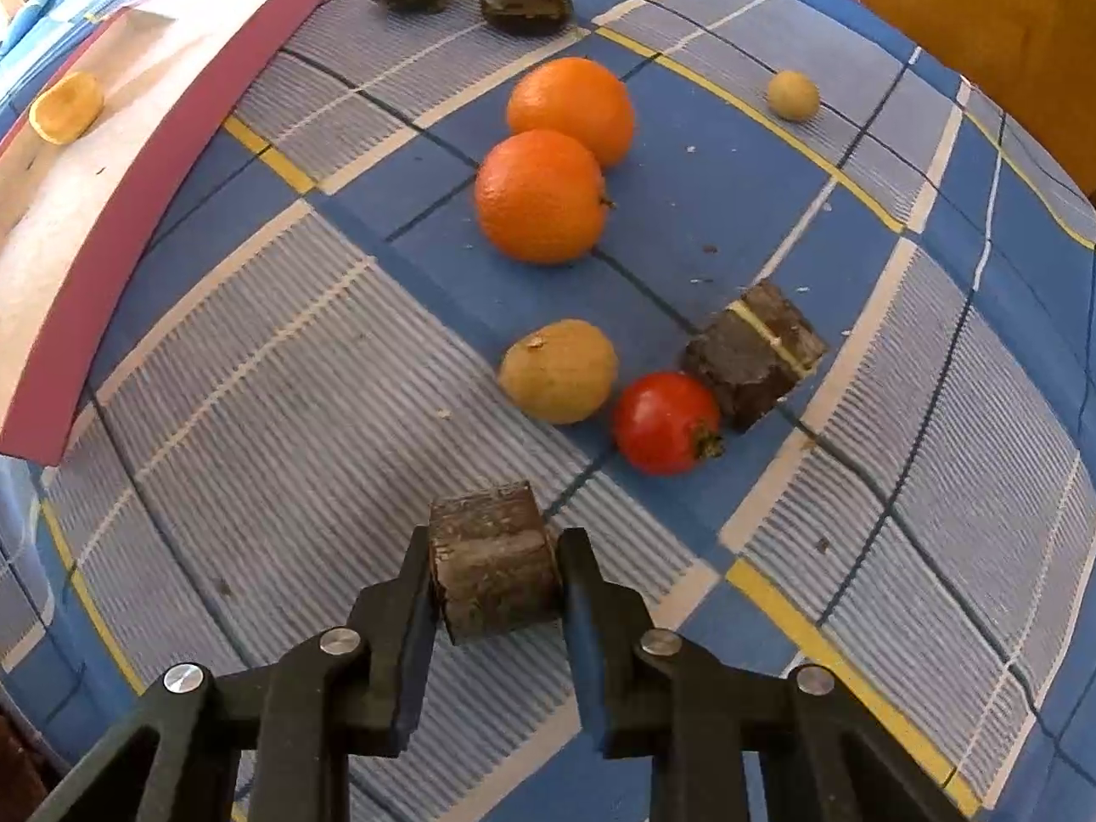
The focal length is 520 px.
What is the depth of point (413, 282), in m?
0.152
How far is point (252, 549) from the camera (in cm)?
12.6
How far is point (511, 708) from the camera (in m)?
0.111
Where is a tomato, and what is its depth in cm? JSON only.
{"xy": [667, 417], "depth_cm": 11.4}
